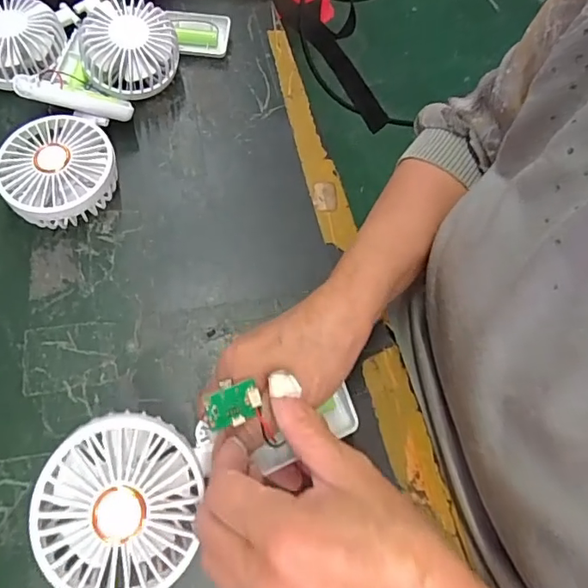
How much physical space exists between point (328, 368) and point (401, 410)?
94 mm

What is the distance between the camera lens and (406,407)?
1.220ft

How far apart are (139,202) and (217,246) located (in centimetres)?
7.4

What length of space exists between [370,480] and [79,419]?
19.6 centimetres

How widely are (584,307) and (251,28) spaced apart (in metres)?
0.389

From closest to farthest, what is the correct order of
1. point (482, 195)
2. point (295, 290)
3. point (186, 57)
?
1. point (482, 195)
2. point (295, 290)
3. point (186, 57)

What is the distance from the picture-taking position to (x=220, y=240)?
399 mm

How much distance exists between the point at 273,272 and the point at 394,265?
109 mm

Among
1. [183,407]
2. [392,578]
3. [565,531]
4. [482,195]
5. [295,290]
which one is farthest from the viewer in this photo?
[295,290]

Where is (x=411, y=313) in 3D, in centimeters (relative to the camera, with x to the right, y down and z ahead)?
(8.5, 1.0, 40.3)

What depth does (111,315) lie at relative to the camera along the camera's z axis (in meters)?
0.367

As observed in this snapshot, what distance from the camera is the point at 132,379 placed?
0.356 meters

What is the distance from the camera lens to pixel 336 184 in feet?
1.390

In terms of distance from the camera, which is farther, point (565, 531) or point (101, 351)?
point (101, 351)

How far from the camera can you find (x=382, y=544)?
9.31 inches

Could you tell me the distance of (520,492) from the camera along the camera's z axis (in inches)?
11.06

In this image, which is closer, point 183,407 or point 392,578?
point 392,578

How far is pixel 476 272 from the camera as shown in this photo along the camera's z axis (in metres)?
0.297

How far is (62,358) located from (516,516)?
282 millimetres

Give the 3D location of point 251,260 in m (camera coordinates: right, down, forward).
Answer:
(-0.035, -0.028, 0.396)

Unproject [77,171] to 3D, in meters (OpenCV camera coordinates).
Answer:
(-0.164, -0.092, 0.357)

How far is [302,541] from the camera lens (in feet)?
0.756

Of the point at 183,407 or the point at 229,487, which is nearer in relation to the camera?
the point at 229,487
